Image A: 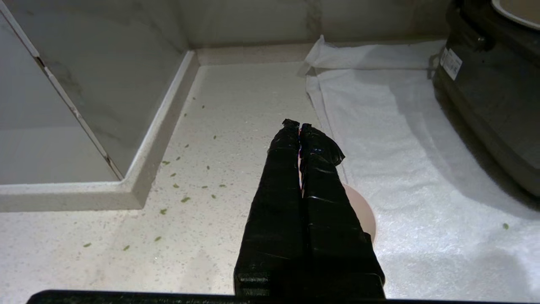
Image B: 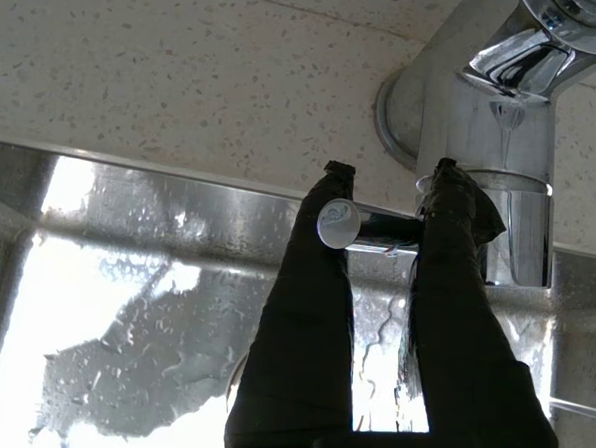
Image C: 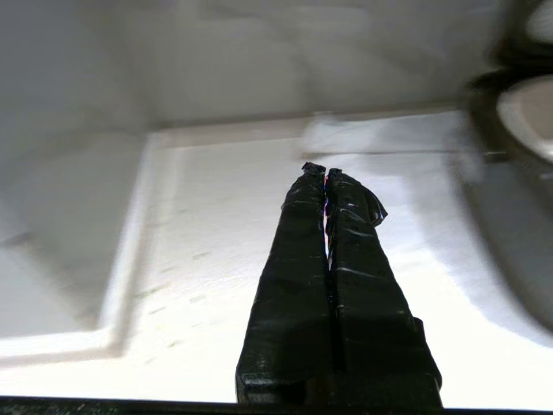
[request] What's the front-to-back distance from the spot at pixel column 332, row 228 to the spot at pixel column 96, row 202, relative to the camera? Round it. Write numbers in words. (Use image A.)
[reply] Twenty-nine centimetres.
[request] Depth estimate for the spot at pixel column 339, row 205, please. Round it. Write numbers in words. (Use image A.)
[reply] Nine centimetres.
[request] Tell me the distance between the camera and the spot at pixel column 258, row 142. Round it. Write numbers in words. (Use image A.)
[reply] Forty-six centimetres.
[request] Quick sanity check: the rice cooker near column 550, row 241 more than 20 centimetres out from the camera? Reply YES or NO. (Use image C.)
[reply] YES.
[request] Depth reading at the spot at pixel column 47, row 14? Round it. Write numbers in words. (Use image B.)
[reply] Twenty centimetres.
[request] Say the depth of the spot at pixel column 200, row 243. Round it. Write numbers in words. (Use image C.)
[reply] Fifty-six centimetres.
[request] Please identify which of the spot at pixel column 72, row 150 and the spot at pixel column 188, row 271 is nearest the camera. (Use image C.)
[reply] The spot at pixel column 72, row 150.
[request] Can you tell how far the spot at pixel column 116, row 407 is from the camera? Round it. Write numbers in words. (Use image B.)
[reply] Thirty-seven centimetres.
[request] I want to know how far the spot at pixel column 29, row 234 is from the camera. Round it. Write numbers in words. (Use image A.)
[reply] Thirty-six centimetres.
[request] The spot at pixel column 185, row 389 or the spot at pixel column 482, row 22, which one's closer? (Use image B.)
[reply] The spot at pixel column 482, row 22.
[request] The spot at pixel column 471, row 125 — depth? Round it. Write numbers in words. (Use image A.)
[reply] Thirty-nine centimetres.
